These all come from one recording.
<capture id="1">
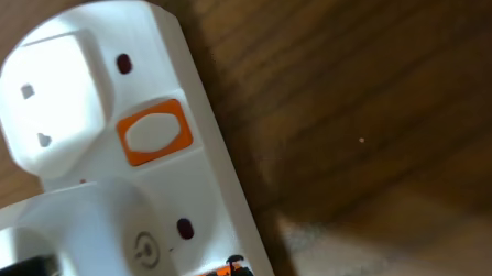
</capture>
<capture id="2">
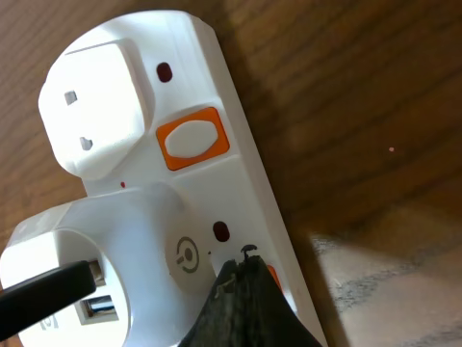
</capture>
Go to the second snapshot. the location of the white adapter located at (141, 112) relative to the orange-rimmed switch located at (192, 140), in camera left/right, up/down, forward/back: 0.7 inches to the left, 0.4 inches up and 0.1 inches back
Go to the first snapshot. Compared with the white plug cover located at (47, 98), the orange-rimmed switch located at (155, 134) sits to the right in the photo.
